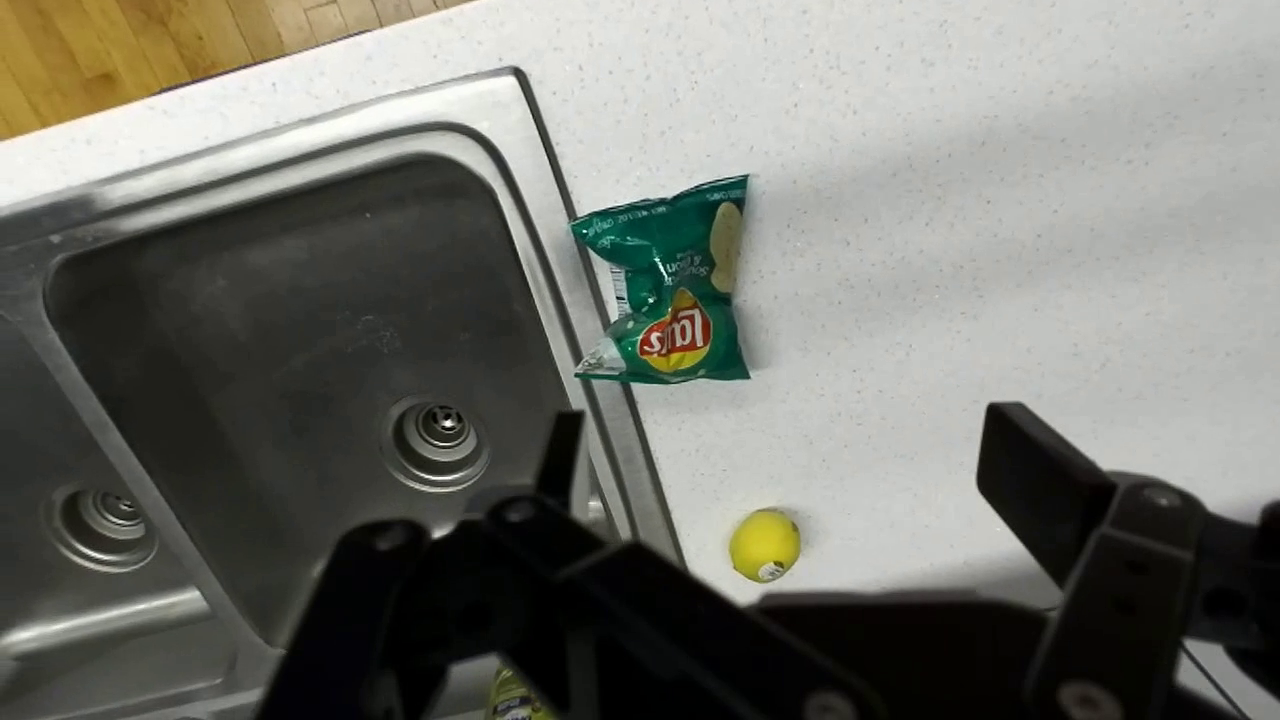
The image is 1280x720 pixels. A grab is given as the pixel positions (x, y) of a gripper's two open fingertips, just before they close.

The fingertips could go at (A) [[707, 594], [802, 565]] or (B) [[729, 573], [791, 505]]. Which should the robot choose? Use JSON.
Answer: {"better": "B", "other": "misses"}

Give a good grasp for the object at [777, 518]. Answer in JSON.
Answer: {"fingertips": [[729, 572], [796, 508]]}

